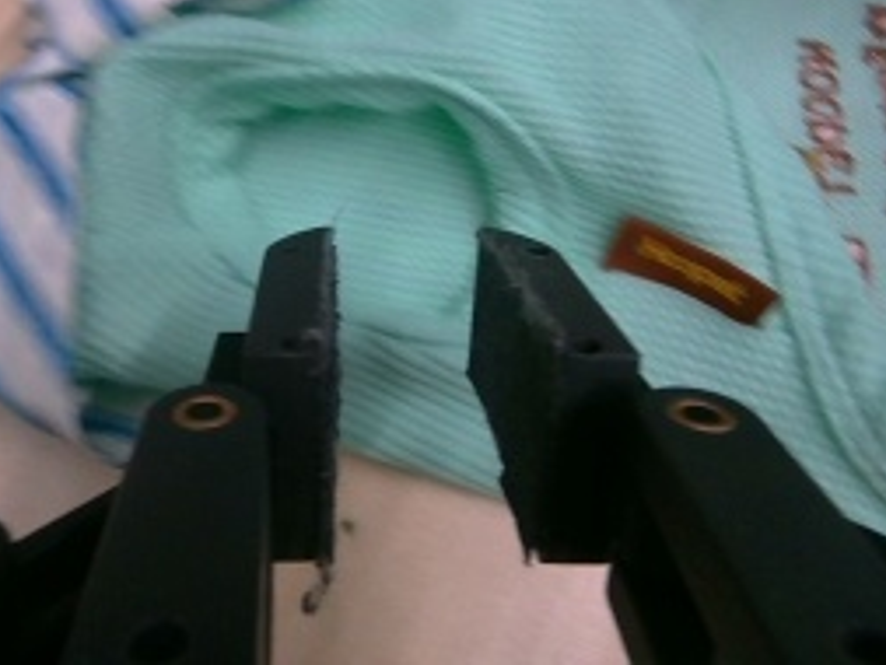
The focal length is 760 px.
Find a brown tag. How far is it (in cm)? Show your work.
Location: (656, 253)
Edges: (618, 240), (770, 303)
Apparent span = sqrt((770 - 618)**2 + (303 - 240)**2) = 165 px
True span ~ 3.0 cm
Distance from the camera = focal length * true span / apparent span = 760 * 3.0 / 165 = 13.8 cm
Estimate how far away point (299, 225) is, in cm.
14.0
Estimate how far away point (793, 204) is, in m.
0.155
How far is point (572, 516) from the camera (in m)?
0.075
